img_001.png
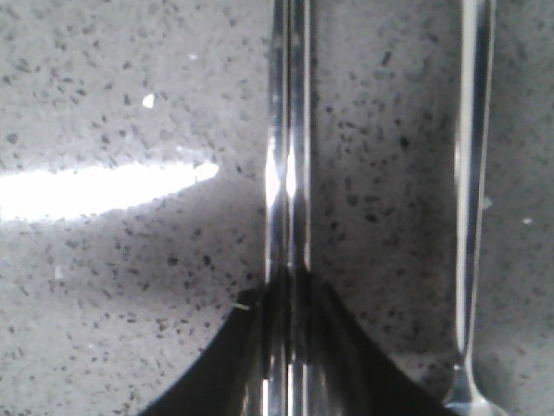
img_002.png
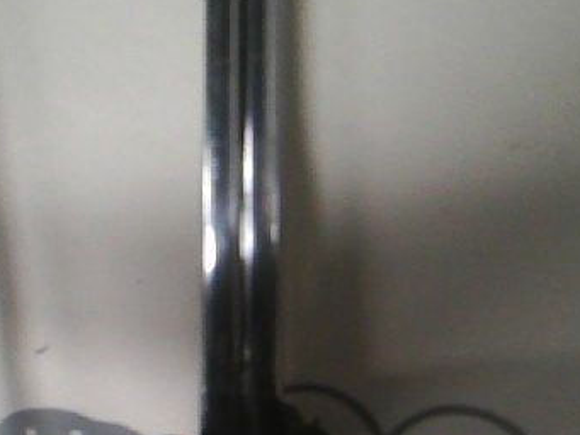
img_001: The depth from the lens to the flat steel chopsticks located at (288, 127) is 11 cm.
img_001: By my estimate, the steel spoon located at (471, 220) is 12 cm from the camera.
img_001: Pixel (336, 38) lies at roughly 10 cm from the camera.
